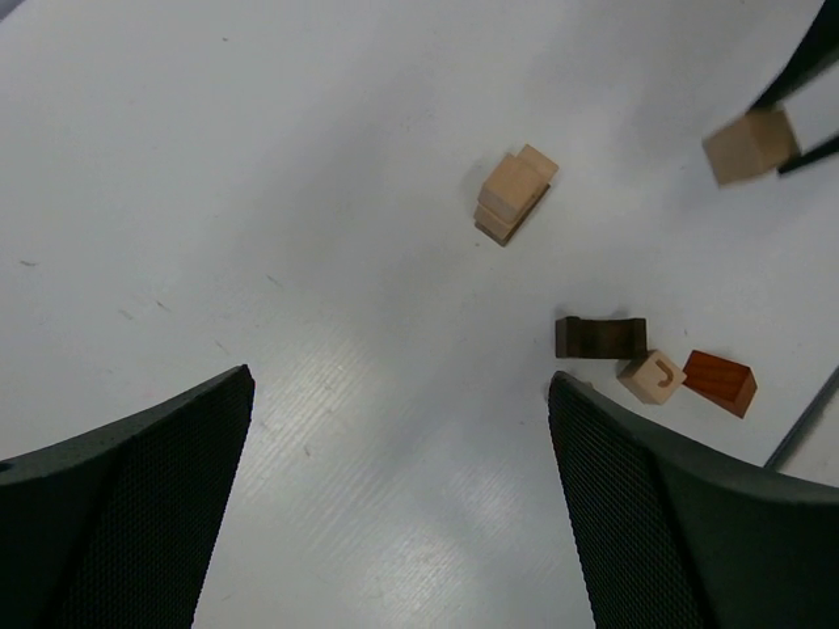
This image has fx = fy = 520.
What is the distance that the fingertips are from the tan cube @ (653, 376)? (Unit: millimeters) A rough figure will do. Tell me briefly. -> Distance is 282 millimetres.
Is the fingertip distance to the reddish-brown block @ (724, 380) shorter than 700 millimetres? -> yes
